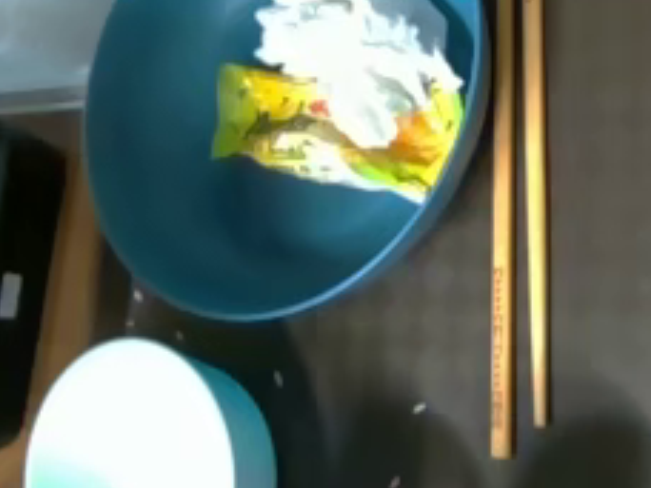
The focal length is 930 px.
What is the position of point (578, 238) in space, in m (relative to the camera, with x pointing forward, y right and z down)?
(0.346, 0.097, -0.002)

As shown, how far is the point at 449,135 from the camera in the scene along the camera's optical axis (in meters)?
0.364

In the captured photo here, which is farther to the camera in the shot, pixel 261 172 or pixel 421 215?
pixel 261 172

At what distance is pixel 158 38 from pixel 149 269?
0.372ft

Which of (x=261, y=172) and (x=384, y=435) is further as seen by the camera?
(x=261, y=172)

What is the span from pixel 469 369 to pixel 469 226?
0.057m

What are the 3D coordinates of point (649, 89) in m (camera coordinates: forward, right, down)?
(0.339, 0.122, -0.058)

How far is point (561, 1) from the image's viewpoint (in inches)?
14.37

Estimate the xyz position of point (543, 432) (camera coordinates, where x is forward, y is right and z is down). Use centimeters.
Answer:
(34.2, 8.2, 7.1)

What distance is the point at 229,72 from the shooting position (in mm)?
429

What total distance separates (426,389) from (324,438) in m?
0.053

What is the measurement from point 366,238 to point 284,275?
41mm

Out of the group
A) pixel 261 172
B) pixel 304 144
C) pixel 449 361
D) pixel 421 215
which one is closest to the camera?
pixel 421 215

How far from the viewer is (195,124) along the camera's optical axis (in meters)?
0.448

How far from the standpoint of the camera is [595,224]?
0.344 m

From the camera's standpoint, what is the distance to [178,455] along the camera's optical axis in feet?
1.351

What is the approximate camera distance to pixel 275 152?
41.0 centimetres

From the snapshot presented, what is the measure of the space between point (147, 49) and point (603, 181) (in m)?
0.223

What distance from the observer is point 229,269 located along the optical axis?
417 millimetres

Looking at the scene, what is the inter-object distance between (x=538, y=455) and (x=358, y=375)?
8.5 cm

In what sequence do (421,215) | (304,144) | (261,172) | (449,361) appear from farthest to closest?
(261,172)
(304,144)
(449,361)
(421,215)

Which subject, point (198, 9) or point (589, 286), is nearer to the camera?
point (589, 286)

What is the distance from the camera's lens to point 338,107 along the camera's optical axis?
0.363m
